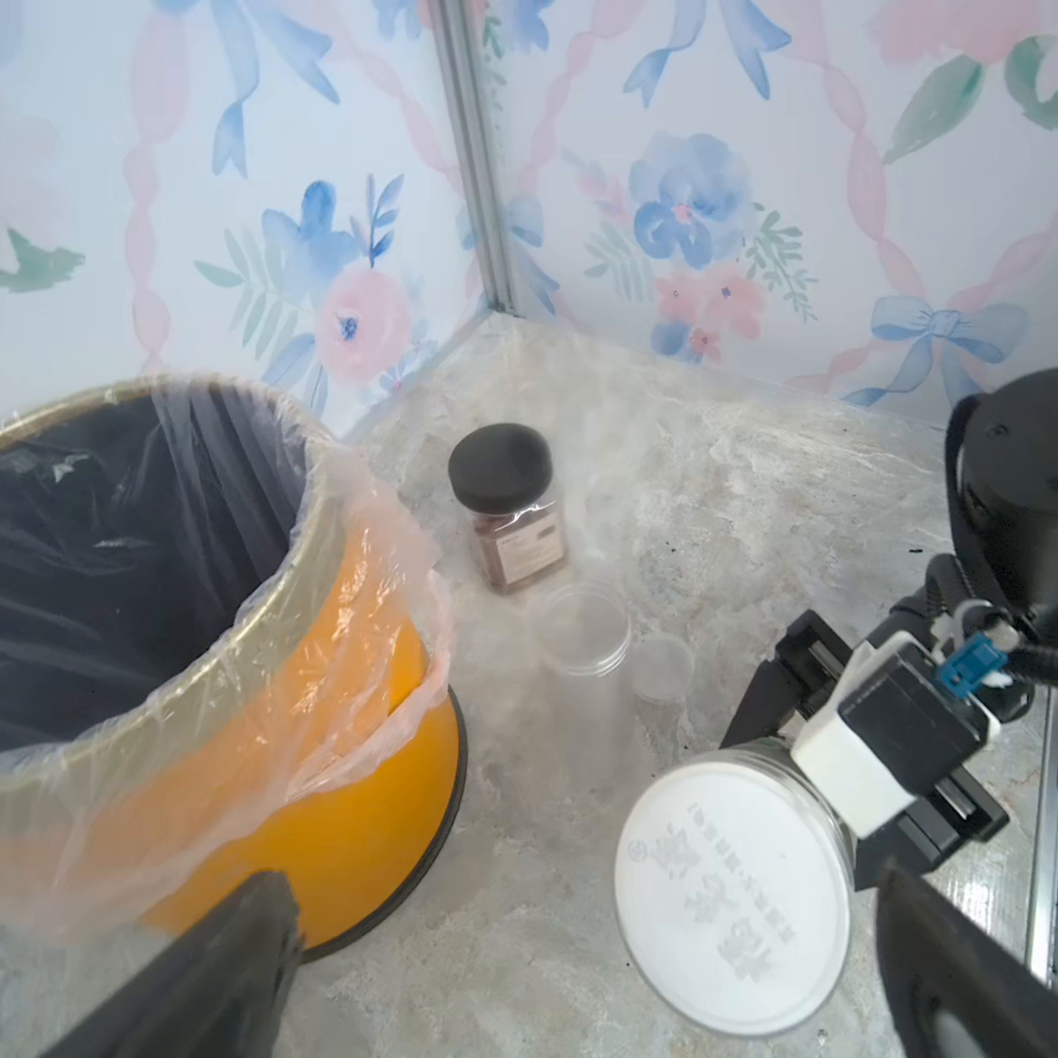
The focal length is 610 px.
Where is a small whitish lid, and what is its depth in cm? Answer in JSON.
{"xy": [733, 877], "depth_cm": 15.9}
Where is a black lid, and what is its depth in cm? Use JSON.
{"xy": [499, 464], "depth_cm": 49.1}
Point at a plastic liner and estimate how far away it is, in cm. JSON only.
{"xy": [78, 659], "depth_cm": 36.5}
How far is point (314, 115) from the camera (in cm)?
58.1
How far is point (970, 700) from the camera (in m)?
0.18
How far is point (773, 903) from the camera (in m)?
0.15
